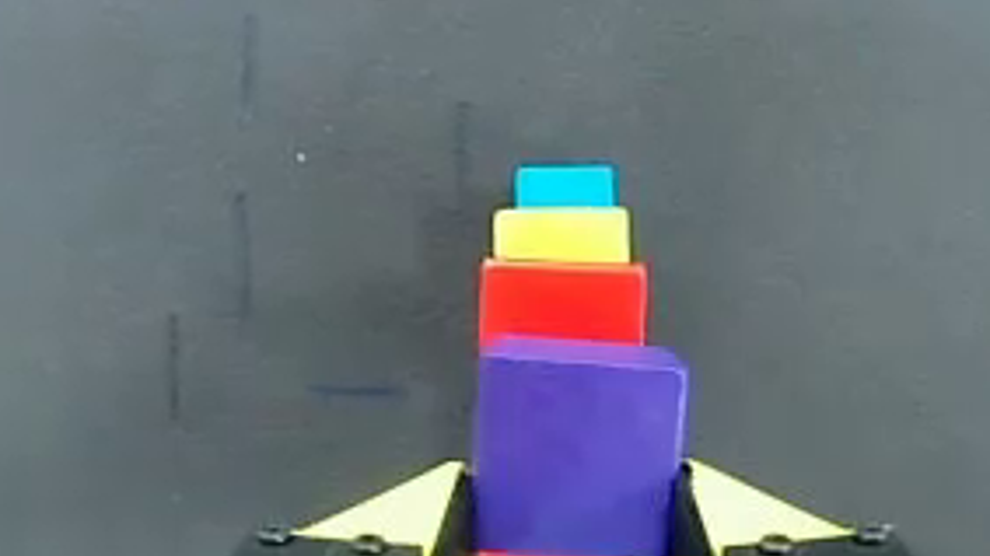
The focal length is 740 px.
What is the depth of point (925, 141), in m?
0.261
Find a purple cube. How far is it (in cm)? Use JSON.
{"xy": [578, 421], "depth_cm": 10.9}
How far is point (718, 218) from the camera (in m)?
0.257
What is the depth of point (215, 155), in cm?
26.0
